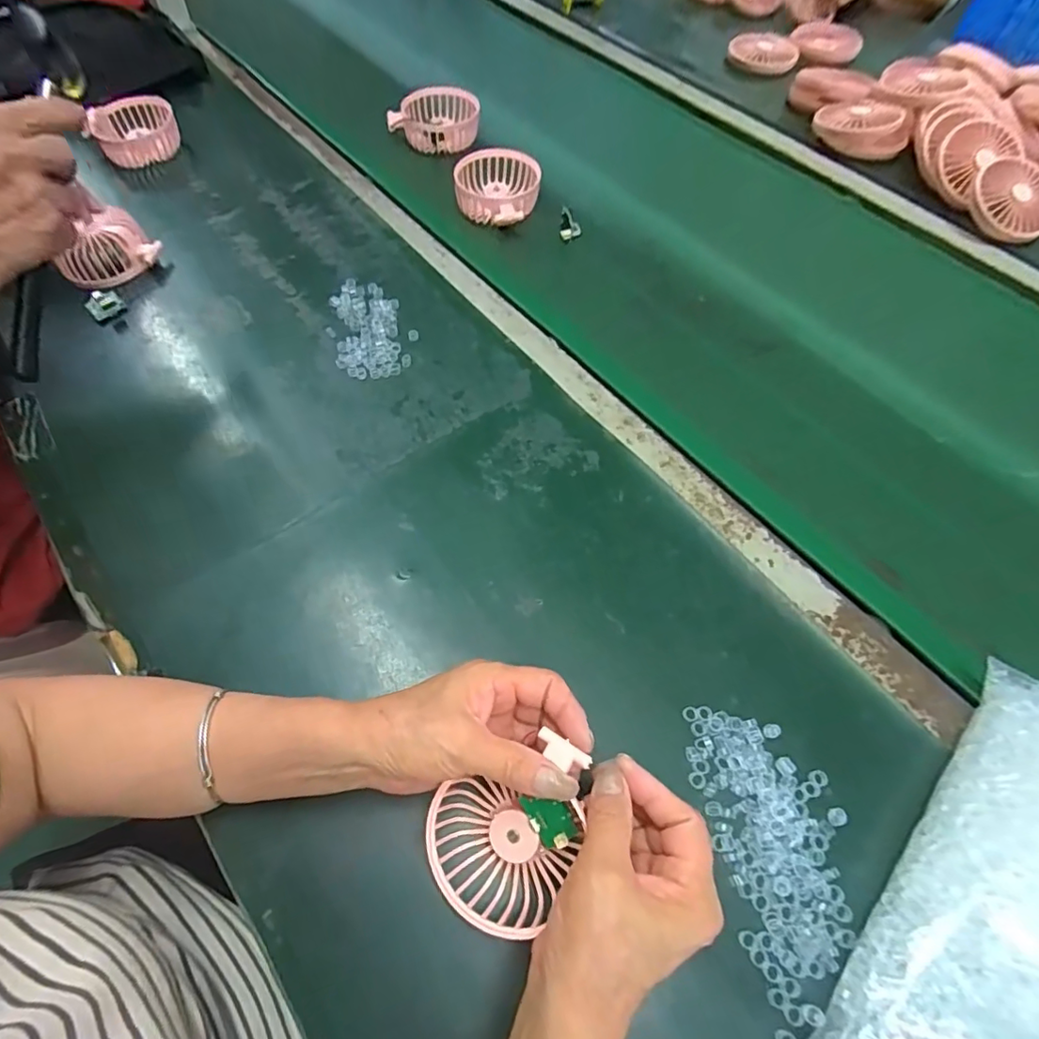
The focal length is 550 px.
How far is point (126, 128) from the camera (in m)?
0.604
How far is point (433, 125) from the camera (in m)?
0.621
